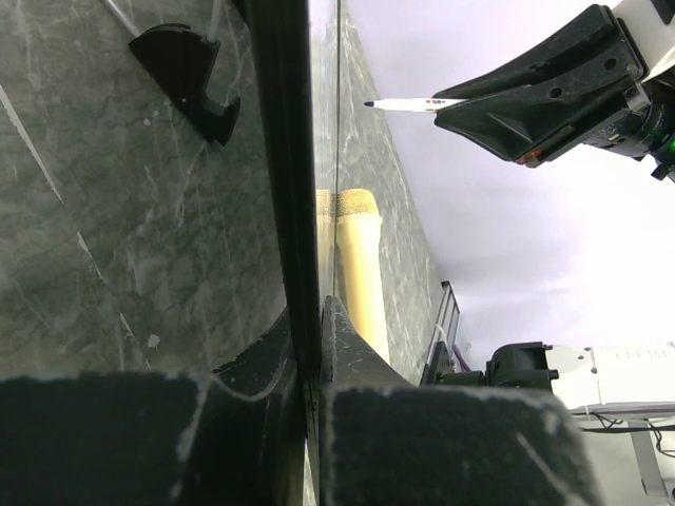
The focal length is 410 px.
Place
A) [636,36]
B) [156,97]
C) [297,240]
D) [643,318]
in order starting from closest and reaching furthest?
[297,240] → [156,97] → [636,36] → [643,318]

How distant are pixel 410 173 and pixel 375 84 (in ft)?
0.548

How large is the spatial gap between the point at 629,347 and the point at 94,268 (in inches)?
21.15

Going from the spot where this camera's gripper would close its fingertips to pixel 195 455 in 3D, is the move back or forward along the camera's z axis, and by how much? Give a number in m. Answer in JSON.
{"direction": "back", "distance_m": 0.114}

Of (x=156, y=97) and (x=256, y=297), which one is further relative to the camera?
(x=256, y=297)

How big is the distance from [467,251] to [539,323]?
205 millimetres

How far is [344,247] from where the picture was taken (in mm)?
383

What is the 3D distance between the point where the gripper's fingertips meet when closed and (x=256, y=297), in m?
0.141

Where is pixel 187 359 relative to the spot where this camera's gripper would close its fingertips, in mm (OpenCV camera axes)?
(-73, 37, 68)

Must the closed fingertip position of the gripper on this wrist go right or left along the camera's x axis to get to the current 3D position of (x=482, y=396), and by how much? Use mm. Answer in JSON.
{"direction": "right", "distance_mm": 18}

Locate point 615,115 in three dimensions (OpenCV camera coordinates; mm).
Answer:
(191, -96, 278)

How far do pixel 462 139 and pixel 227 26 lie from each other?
1.604ft

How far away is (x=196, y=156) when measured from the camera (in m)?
0.260

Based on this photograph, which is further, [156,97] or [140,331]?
[156,97]

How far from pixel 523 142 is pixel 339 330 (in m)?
0.273

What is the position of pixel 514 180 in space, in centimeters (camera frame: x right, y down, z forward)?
(30.9, -13.0, 71.3)

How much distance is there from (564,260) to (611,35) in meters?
0.550

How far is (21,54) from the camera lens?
176mm

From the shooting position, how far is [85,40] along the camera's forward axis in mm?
206

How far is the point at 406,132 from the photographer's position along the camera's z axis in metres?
0.730

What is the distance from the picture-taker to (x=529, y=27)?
0.629 metres

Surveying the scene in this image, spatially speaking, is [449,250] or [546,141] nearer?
[546,141]

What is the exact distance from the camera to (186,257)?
9.18 inches

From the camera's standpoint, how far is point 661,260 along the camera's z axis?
0.699 metres

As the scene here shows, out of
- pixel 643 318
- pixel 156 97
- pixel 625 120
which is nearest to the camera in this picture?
pixel 156 97

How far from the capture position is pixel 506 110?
0.293 meters

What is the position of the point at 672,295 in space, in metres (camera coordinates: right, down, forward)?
(0.592, 0.070, 0.718)
